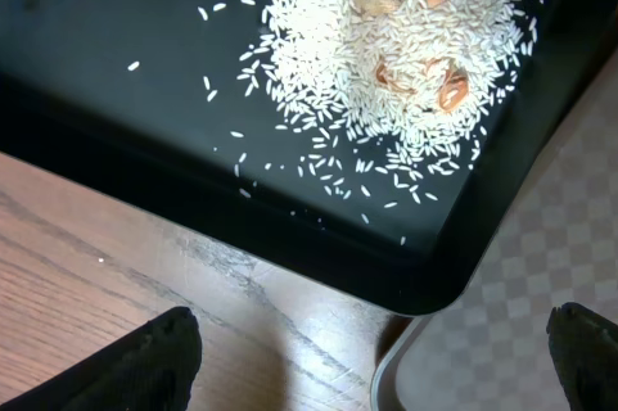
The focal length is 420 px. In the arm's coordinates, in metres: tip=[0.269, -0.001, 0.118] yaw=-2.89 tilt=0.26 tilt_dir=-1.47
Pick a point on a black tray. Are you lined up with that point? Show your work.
Black tray: pixel (130, 143)
Spot straight below the gripper: (360, 198)
Error right in the picture ≈ -0.116 m
Error up in the picture ≈ 0.029 m
Picture right, in the arm's axes = (cos(yaw), sin(yaw)) = (cos(-2.89), sin(-2.89)) = (-0.969, -0.249)
Picture up, in the arm's axes = (-sin(yaw), cos(yaw)) = (0.249, -0.969)
Move = error right · picture right + error up · picture up = -0.116 · (-0.969, -0.249) + 0.029 · (0.249, -0.969) = (0.120, 0.001) m
New position = tip + move = (0.269, -0.001) + (0.120, 0.001) = (0.389, 0.000) m
Length of the move = √(0.120² + 0.001²) = 0.120 m
Lined up (within 0.02 m)? 0.120 ≥ 0.02, so no
